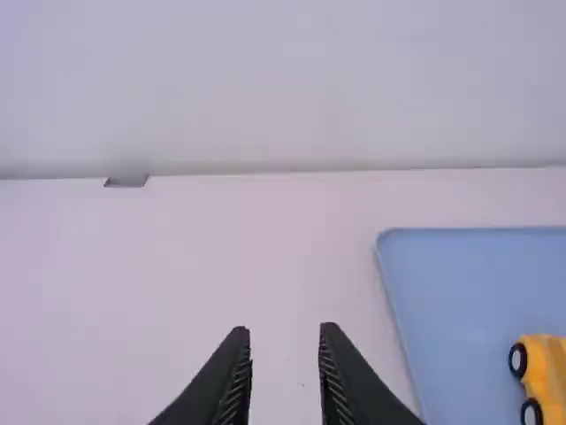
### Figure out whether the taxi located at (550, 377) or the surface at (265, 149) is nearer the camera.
the taxi located at (550, 377)

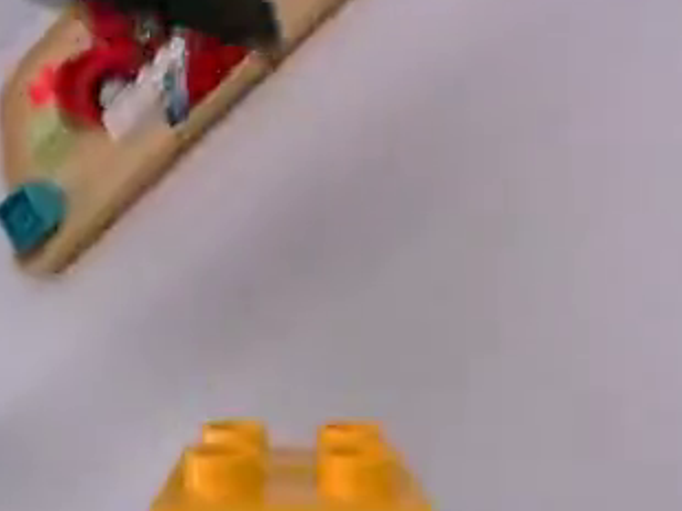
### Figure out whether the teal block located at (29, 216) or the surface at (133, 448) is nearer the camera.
the surface at (133, 448)

